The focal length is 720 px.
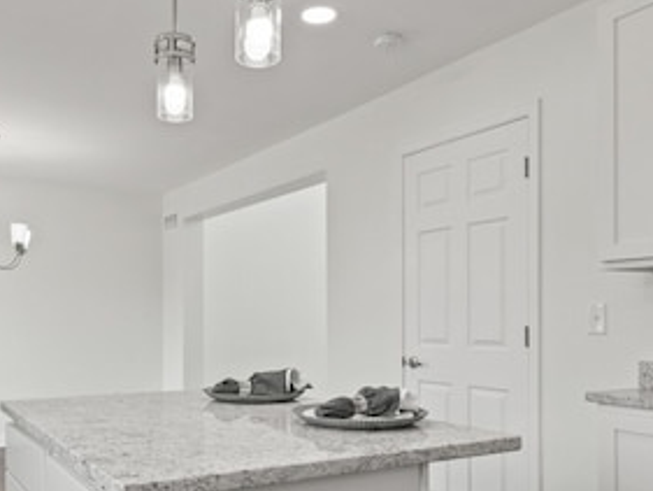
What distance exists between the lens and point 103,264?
676cm

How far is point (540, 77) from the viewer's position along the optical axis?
10.7ft

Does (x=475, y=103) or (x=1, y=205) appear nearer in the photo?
(x=475, y=103)

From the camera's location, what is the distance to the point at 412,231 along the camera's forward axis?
3870 mm

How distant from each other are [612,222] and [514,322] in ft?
2.60

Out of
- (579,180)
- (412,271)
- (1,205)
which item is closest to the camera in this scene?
(579,180)

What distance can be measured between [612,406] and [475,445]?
1207 mm

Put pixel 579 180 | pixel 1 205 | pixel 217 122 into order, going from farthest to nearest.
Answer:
1. pixel 1 205
2. pixel 217 122
3. pixel 579 180

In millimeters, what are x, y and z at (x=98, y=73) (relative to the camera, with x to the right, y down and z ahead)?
(-1152, -853, 3647)

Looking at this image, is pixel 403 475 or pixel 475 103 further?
pixel 475 103

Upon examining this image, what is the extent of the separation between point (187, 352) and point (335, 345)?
2.65 meters

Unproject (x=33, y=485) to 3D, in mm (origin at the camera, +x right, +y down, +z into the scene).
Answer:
(-774, 632, 1788)

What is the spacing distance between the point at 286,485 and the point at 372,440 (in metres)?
0.24

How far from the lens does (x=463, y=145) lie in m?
3.61

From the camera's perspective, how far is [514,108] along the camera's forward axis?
3.36 metres

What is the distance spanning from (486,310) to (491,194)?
0.53 meters

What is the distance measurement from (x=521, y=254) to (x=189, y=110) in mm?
1867

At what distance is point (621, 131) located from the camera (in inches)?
103

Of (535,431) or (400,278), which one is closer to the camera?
(535,431)

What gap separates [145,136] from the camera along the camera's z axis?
16.1 feet

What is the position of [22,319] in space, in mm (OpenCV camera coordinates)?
(-2747, 670, 6238)

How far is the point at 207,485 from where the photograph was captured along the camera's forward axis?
3.73ft

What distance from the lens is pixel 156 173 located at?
6.11m
